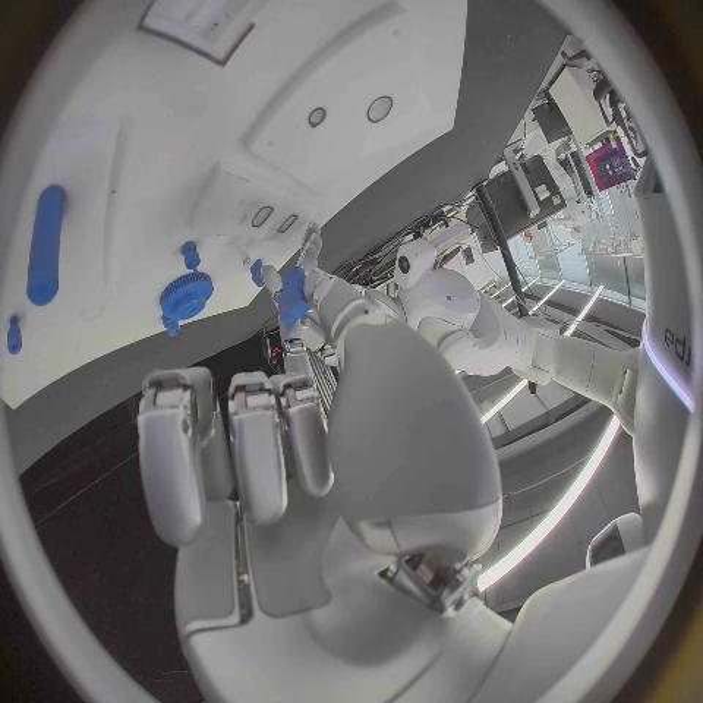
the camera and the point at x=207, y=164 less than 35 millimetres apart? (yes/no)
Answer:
No.
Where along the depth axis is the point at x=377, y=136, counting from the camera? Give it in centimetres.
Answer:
13 centimetres.
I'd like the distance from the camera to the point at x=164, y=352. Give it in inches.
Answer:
11 inches.
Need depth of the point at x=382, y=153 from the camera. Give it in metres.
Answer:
0.15 metres.
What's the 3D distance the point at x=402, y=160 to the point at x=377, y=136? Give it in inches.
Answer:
3 inches.
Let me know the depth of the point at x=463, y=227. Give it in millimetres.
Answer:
676 millimetres.
